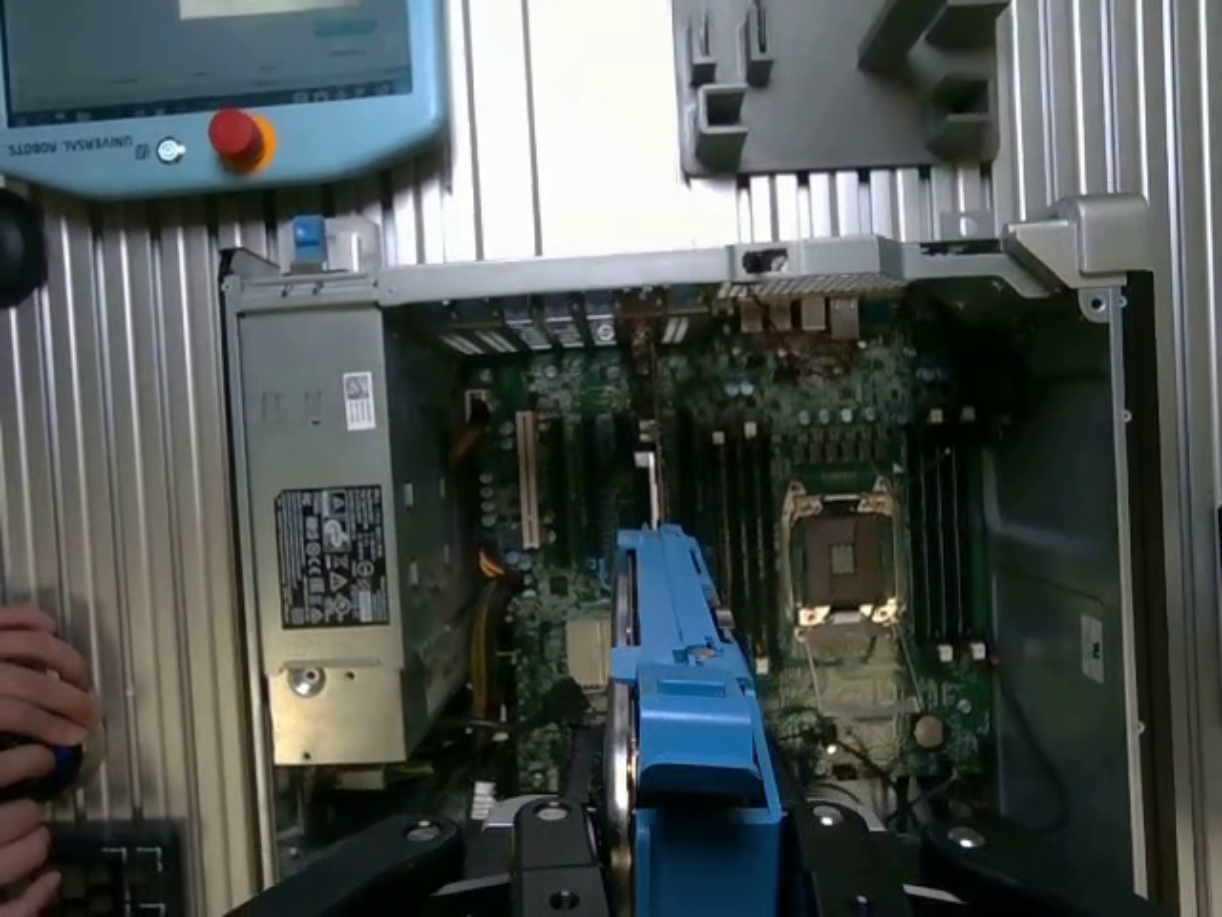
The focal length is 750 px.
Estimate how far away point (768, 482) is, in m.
0.479
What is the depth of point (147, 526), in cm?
52.3
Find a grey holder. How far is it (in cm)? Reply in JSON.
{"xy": [791, 85], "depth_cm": 48.7}
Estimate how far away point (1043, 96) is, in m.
0.491
